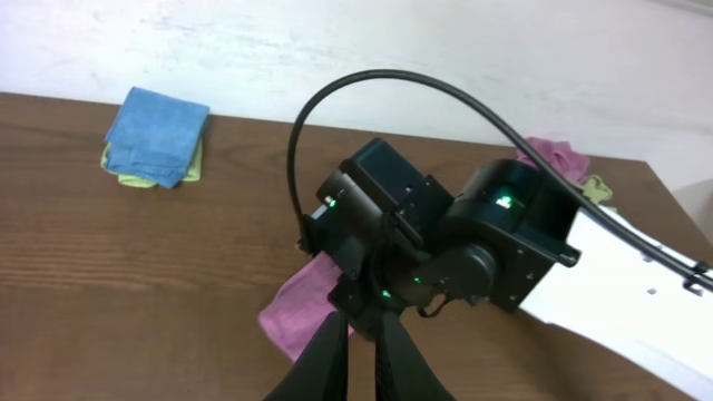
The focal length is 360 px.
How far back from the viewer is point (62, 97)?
647mm

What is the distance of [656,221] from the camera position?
0.82 m

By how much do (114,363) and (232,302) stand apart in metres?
0.14

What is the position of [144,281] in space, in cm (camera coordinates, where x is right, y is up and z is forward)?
(-28.7, -10.7, 47.8)

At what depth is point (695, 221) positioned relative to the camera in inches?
47.59

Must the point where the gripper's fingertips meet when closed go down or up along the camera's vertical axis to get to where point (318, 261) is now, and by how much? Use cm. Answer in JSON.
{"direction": "down", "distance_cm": 2.3}

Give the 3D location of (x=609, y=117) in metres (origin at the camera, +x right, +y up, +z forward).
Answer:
(0.572, 0.191, 0.819)

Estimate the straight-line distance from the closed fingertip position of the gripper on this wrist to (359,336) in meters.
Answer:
0.44

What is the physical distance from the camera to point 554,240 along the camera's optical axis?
0.19 metres

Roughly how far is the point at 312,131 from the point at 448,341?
45.5 cm

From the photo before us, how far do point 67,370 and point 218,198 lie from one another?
0.28 metres

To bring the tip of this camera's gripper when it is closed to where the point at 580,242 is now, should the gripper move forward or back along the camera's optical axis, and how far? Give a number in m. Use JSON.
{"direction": "forward", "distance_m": 0.093}

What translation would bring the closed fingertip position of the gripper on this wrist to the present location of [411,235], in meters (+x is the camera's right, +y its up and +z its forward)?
(0.035, 0.011, 0.143)

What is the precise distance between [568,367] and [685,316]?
18.54 inches

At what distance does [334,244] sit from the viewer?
0.33 m

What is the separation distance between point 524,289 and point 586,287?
0.03 meters

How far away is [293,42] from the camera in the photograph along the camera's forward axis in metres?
0.62

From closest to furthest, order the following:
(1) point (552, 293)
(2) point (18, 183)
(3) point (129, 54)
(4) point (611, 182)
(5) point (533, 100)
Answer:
1. (1) point (552, 293)
2. (2) point (18, 183)
3. (3) point (129, 54)
4. (5) point (533, 100)
5. (4) point (611, 182)

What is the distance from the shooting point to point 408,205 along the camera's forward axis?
0.25 m

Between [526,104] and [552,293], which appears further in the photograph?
[526,104]

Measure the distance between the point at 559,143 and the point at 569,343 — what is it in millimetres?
462

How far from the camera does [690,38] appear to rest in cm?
67.7

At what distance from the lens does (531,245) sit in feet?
0.59

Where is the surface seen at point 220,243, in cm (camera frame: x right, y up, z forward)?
(-20.7, -6.3, 53.7)

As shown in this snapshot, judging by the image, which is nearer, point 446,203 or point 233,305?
point 446,203

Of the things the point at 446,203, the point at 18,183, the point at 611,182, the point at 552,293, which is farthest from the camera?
the point at 611,182

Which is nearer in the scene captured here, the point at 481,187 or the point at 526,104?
the point at 481,187
